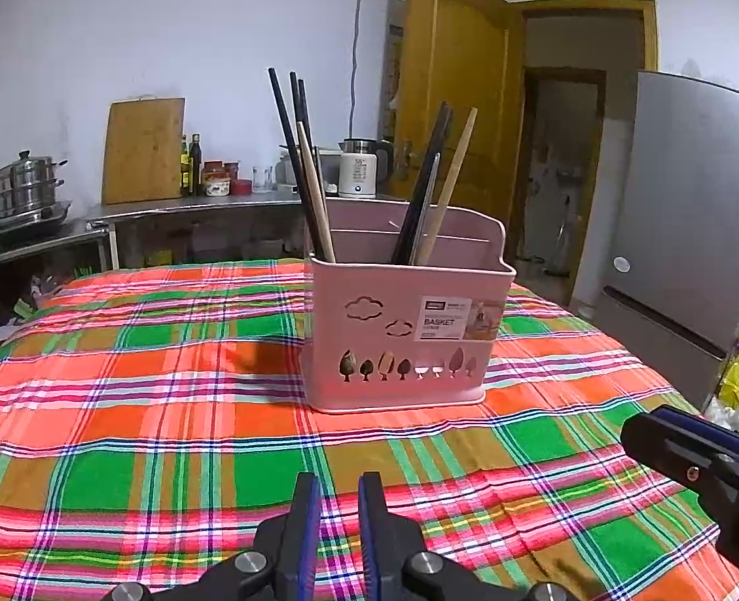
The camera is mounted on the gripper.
| the spot at pixel (440, 265) z distance from camera | 30.7 centimeters |
| the plaid worktop @ (85, 419) depth | 22.3 centimeters |
| camera-to-spot at pixel (171, 346) distance | 32.9 centimeters |
| measured depth of the spot at pixel (536, 254) | 377.5 centimeters |
| deeper of the spot at pixel (658, 167) and the spot at pixel (44, 461) | The spot at pixel (658, 167) |
| straight-line distance the spot at pixel (658, 167) to the plaid worktop @ (85, 419) | 139.7 centimeters |
| the spot at pixel (35, 416) depth | 21.4 centimeters |
| the spot at pixel (401, 116) camera distance | 161.5 centimeters |
